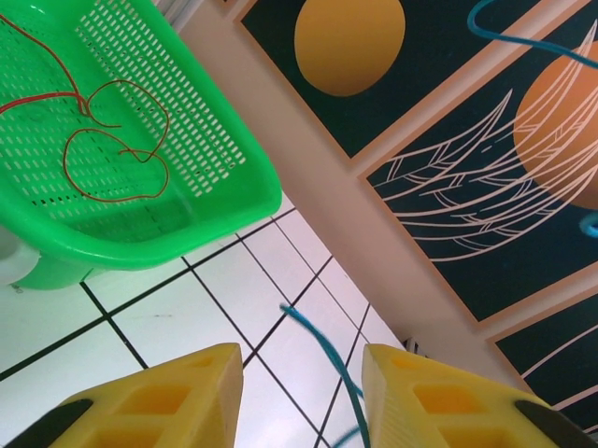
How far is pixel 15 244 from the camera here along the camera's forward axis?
6.31 inches

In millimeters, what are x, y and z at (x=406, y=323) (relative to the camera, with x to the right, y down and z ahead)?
(197, 175, 661)

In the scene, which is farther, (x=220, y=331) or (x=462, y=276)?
(x=462, y=276)

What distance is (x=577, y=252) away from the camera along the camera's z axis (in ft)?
1.79

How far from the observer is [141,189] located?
35.7cm

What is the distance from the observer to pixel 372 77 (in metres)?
0.59

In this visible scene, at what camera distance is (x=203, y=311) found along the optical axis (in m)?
0.33

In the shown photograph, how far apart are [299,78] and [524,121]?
355 mm

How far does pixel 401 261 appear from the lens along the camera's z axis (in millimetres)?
639

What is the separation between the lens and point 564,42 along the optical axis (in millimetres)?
495

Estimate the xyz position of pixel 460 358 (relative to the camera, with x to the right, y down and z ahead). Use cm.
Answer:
(28.5, 23.3, 64.2)

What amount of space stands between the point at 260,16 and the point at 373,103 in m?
0.25

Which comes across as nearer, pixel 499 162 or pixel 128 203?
pixel 128 203

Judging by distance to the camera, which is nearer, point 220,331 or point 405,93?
point 220,331

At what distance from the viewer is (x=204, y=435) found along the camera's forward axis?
62 mm

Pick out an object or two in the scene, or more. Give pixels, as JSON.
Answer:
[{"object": "blue cable", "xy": [325, 350]}]

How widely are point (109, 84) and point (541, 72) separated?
56.1cm

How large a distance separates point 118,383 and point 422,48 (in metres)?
0.61
